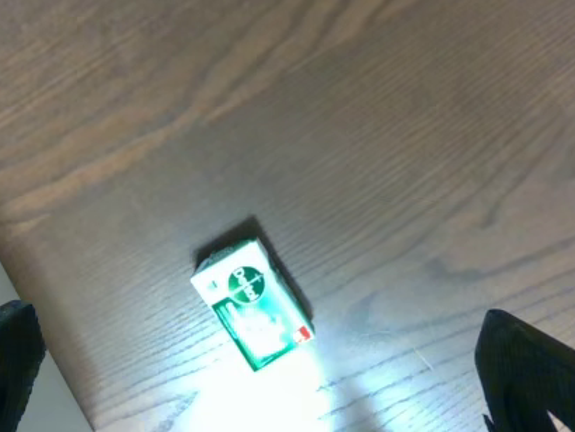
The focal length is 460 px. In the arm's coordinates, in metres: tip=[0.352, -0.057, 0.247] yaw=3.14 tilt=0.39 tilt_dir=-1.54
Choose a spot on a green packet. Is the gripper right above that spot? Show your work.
Green packet: pixel (239, 284)
Where the gripper would land: (258, 210)
Gap right in the picture ≈ -0.014 m
Gap up in the picture ≈ -0.050 m
Picture right, in the arm's axes = (cos(yaw), sin(yaw)) = (cos(3.14), sin(3.14)) = (-1.000, 0.002)
Picture up, in the arm's axes = (-sin(yaw), cos(yaw)) = (-0.002, -1.000)
Move = gap right × picture right + gap up × picture up = -0.014 × (-1.000, 0.002) + (-0.050) × (-0.002, -1.000) = (0.014, 0.050) m
Goal = tip + move = (0.352, -0.057) + (0.014, 0.050) = (0.366, -0.007) m
Distance to move = √(0.014² + 0.050²) = 0.052 m
Lined up (within 0.02 m)? 0.052 ≥ 0.02, so no
